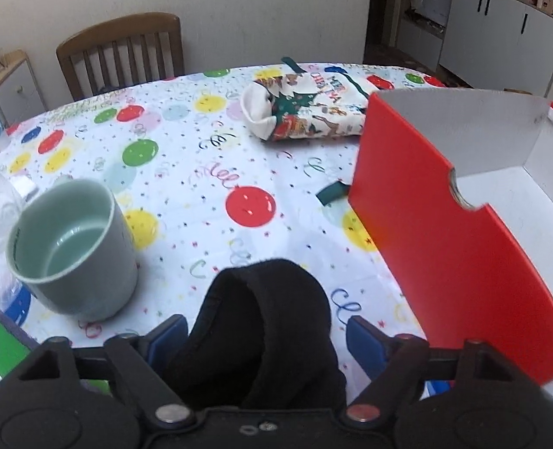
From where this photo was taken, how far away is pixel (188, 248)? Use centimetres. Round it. 25
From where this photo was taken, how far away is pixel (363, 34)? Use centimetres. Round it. 112
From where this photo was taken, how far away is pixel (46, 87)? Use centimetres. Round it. 89
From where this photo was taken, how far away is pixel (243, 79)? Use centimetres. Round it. 45
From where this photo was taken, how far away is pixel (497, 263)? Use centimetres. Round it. 13
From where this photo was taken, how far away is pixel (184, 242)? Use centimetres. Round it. 25
